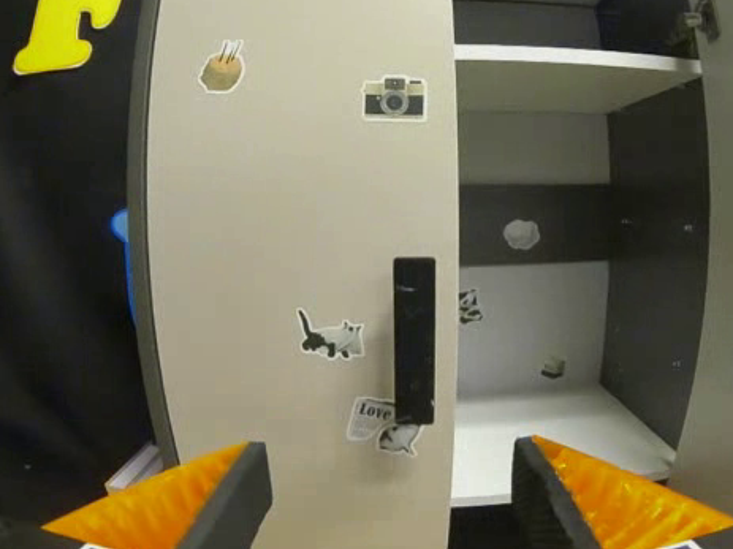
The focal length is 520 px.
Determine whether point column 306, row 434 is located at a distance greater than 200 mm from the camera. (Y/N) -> Y
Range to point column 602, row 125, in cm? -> around 70.3 cm
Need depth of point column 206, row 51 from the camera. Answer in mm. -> around 372 mm
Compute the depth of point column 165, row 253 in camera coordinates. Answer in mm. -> around 405 mm
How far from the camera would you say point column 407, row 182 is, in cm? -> around 38.5 cm
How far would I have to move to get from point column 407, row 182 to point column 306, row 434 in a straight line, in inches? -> around 10.3 in
